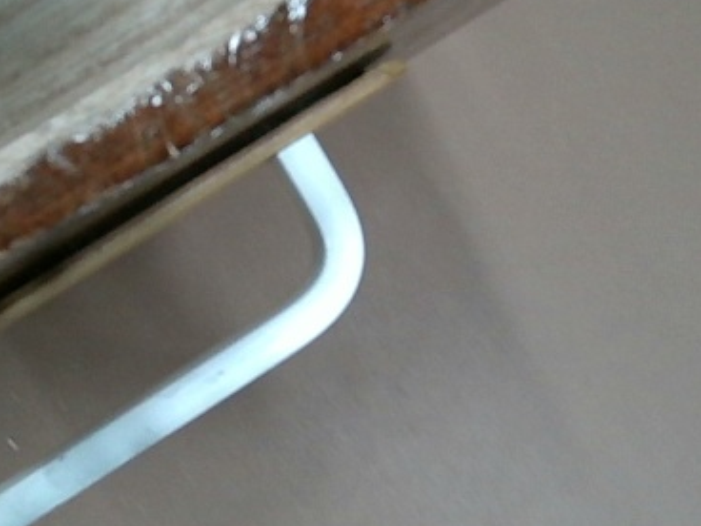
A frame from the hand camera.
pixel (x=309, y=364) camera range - 0.276 meters
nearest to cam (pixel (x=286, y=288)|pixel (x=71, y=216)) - Pixel (x=71, y=216)
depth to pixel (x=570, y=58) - 0.303 meters
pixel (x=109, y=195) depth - 0.101 meters
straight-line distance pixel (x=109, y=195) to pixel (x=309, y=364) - 0.182 meters
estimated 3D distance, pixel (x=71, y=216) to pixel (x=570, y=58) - 0.249 meters
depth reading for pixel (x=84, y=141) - 0.097 meters
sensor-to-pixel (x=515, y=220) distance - 0.295 meters
